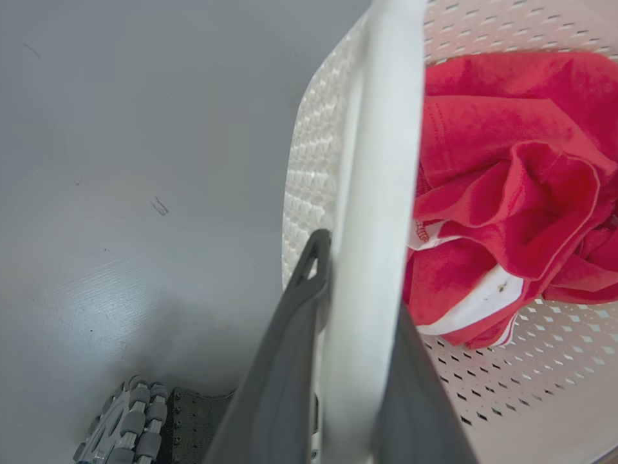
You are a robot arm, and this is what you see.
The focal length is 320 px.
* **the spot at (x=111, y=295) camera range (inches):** 13.8
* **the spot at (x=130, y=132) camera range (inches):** 12.7
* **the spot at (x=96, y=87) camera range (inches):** 12.0
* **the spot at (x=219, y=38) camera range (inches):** 11.8
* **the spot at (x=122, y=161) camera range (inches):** 12.9
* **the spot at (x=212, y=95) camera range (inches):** 12.3
